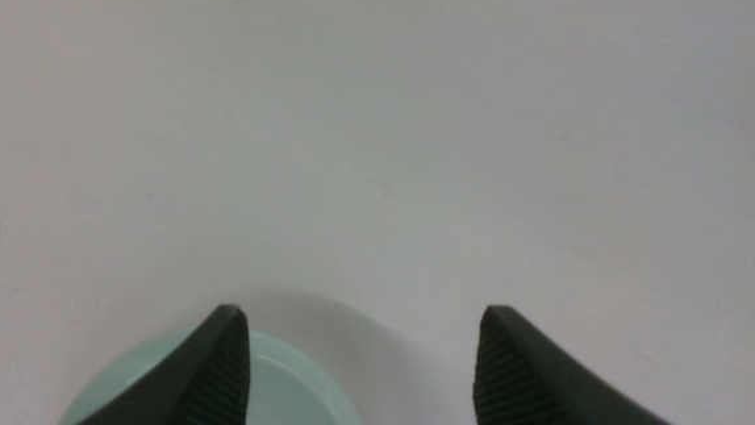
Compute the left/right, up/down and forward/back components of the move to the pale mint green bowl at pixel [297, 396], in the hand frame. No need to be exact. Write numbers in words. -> Two centimetres left / thirteen centimetres down / fifteen centimetres forward.
